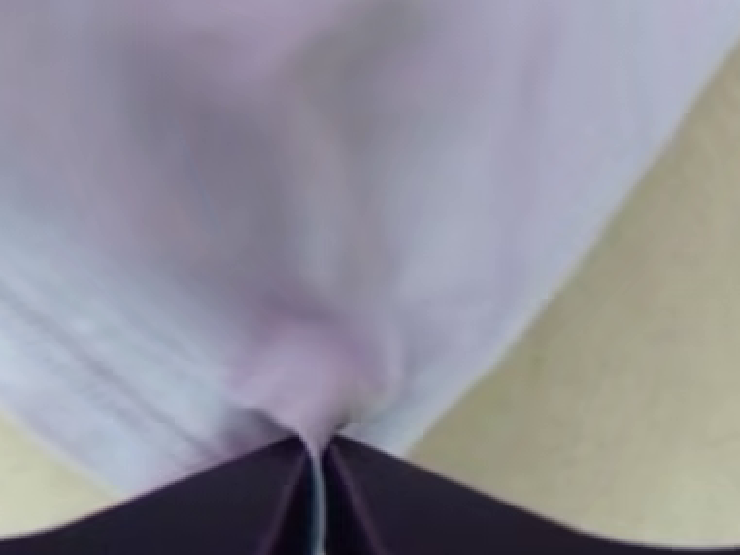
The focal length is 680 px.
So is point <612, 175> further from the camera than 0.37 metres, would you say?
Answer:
no
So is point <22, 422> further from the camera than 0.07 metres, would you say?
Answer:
yes
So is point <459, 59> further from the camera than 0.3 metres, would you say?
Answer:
no
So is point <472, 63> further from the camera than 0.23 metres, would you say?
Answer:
no
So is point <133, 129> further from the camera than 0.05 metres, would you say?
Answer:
yes
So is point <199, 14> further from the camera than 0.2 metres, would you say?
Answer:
no
